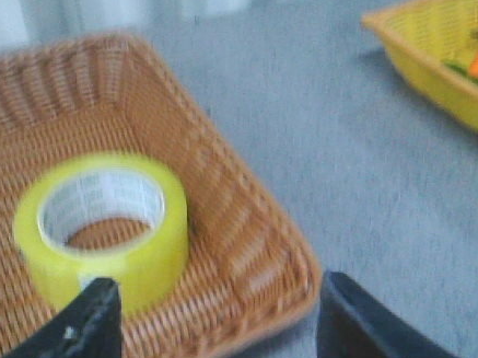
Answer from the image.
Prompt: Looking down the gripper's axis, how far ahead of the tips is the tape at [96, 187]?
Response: roughly 10.0 inches

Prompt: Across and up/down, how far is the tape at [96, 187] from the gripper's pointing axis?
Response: left: 3.1 inches, down: 2.4 inches

